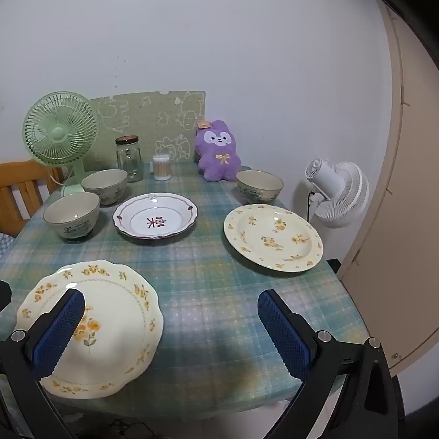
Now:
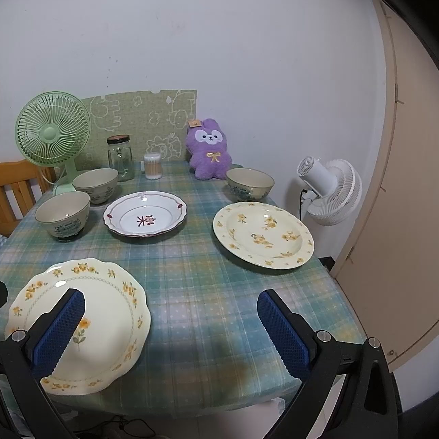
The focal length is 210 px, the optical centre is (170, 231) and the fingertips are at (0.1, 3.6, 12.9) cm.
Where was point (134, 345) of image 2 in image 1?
[146, 348]
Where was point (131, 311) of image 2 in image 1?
[143, 314]
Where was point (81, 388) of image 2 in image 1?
[92, 391]
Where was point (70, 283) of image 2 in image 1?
[80, 285]
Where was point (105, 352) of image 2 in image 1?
[114, 355]
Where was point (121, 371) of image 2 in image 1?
[133, 375]
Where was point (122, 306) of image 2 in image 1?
[134, 309]
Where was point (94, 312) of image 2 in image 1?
[104, 315]
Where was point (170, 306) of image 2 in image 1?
[181, 309]
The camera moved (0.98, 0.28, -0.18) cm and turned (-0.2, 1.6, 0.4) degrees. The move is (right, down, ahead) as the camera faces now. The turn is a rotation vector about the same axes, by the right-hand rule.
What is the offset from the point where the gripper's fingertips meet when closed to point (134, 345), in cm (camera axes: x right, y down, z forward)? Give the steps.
Same point in image 1: (146, 348)
Lens distortion: too large to triangulate
Depth: about 21.2 cm
Right of the camera: about -4.2 cm
Down from the camera: about 13.0 cm
From the fingertips = (right, down, depth) - fingertips = (-4.2, 13.0, 21.2) - (0.1, 3.6, 12.9) = (-4.3, 9.4, 8.3) cm
Between the fingers? no
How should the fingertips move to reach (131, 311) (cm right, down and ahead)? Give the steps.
Same point in image 1: (143, 314)
Lens distortion: small
Without the rotation = (143, 314) rotated by (0.2, -1.6, -0.4) degrees = (138, 314)
Disparity in x = 138 - 131 = 7 px, too small to triangulate
Depth: about 25.9 cm
Right of the camera: about -5.1 cm
Down from the camera: about 10.6 cm
From the fingertips = (right, down, depth) - fingertips = (-5.1, 10.6, 25.9) - (0.1, 3.6, 12.9) = (-5.2, 7.0, 13.0) cm
Between the fingers? no
